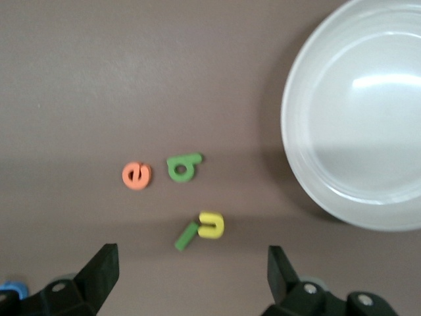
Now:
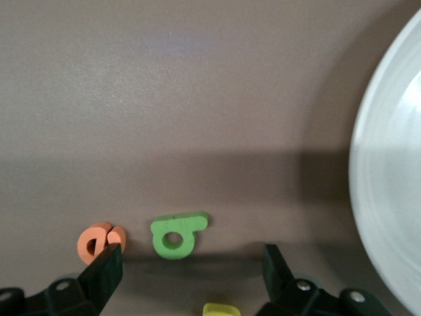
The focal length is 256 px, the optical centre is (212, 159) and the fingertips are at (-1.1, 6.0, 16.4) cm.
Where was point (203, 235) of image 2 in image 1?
[199, 167]
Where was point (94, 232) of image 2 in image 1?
[132, 166]
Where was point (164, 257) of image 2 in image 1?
[175, 181]
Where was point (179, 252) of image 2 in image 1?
[184, 177]
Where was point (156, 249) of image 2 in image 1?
[170, 175]
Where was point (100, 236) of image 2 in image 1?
[135, 169]
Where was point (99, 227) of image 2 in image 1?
[134, 164]
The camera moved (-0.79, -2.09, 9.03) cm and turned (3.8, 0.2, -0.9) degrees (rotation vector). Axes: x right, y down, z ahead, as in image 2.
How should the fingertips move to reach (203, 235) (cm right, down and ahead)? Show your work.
In image 1: (199, 167)
Lens distortion: small
Corrected for the turn = (199, 167) rotated by (-3.8, -0.2, 0.9) degrees = (198, 184)
Parallax in y = 184 − 235 = -51 px
Pixels from centre = 184 − 159 = 25 px
Depth = (focal length × move down − pixels from centre × move ahead) ÷ parallax = (256 × (-2.09) − 25 × 9.03) ÷ (-51) = (-535.04 − 225.75) ÷ (-51) = -760.79 ÷ (-51) = 14.9 cm
Right of the camera = (x − centre x) × depth ÷ focal length = (203 − 212) × 14.9 ÷ 256 = -0.5 cm
Down from the camera = (y − centre y) × depth ÷ focal length = (235 − 159) × 14.9 ÷ 256 = 4.4 cm
From the fingertips = (right, down, depth) − fingertips = (-0.5, 4.4, 14.9) − (-1.1, 6.0, 16.4) = (0.6, -1.6, -1.5) cm
Between the fingers? maybe
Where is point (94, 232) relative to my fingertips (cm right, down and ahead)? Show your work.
In image 1: (132, 166)
Lens distortion: small
Corrected for the turn = (132, 166) rotated by (-3.8, -0.2, 0.9) degrees = (130, 182)
Parallax in y = 182 − 232 = -50 px
Pixels from centre = 182 − 159 = 23 px
Depth = (focal length × move down − pixels from centre × move ahead) ÷ parallax = (256 × (-2.09) − 23 × 9.03) ÷ (-50) = (-535.04 − 207.69) ÷ (-50) = -742.73 ÷ (-50) = 14.9 cm
Right of the camera = (x − centre x) × depth ÷ focal length = (94 − 212) × 14.9 ÷ 256 = -6.9 cm
Down from the camera = (y − centre y) × depth ÷ focal length = (232 − 159) × 14.9 ÷ 256 = 4.2 cm
From the fingertips = (right, down, depth) − fingertips = (-6.9, 4.2, 14.9) − (-1.1, 6.0, 16.4) = (-5.8, -1.8, -1.5) cm
Between the fingers? no
